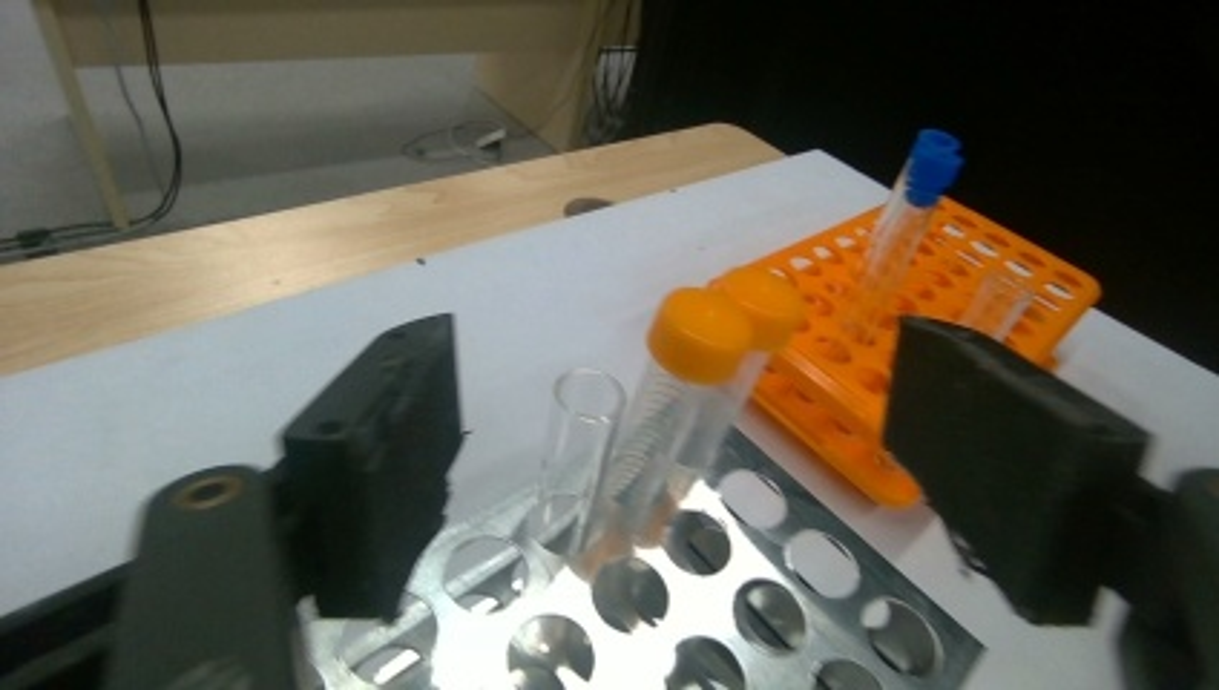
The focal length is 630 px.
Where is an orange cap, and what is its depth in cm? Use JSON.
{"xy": [700, 337], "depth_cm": 12.8}
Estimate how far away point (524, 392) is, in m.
0.280
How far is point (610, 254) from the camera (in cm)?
37.6
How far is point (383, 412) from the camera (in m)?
0.069
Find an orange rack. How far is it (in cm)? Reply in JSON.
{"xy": [823, 386], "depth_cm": 25.5}
